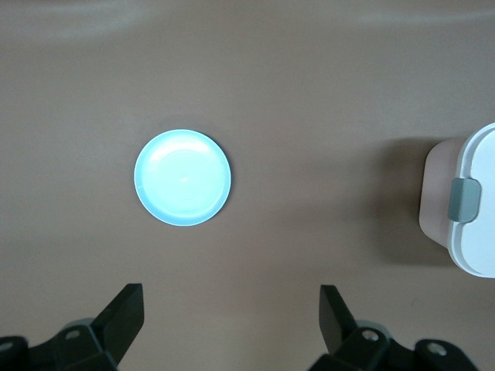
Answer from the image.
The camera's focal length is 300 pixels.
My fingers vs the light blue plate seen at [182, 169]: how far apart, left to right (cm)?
My estimate is 12.1 centimeters left.
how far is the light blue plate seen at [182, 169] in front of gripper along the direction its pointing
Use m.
Estimated 0.426 meters.
